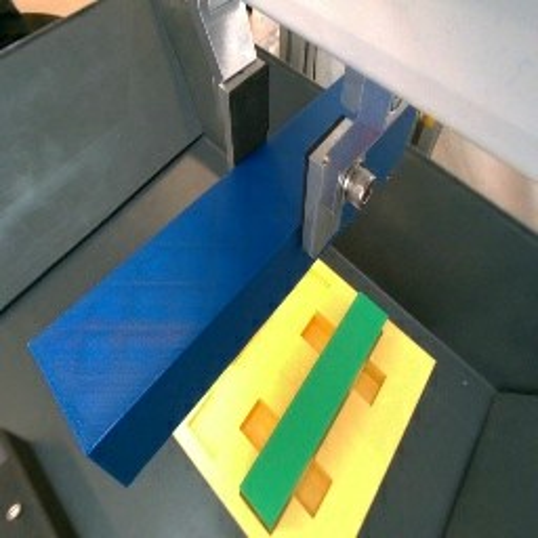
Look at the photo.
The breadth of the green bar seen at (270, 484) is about 3.9 cm.
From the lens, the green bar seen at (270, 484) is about 28.8 cm away.
